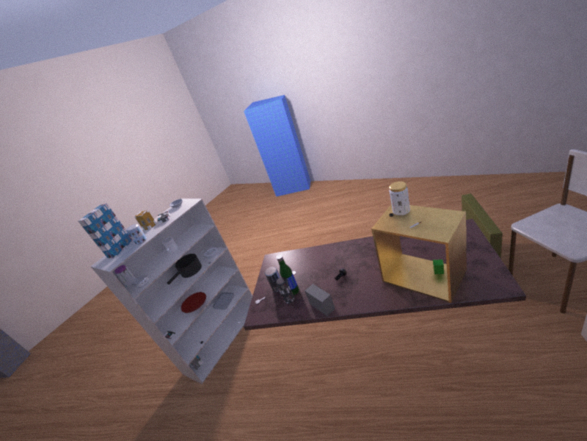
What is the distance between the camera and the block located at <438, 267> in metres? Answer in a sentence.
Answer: Along the camera's viewing axis, the block located at <438, 267> is 1.32 m out.
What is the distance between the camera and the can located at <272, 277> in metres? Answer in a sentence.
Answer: Along the camera's viewing axis, the can located at <272, 277> is 1.52 m out.
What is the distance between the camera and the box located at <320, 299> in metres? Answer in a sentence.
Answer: Along the camera's viewing axis, the box located at <320, 299> is 1.32 m out.
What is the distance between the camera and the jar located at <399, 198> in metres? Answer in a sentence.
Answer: Along the camera's viewing axis, the jar located at <399, 198> is 1.22 m out.
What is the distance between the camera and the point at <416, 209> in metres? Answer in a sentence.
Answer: Along the camera's viewing axis, the point at <416, 209> is 1.28 m out.
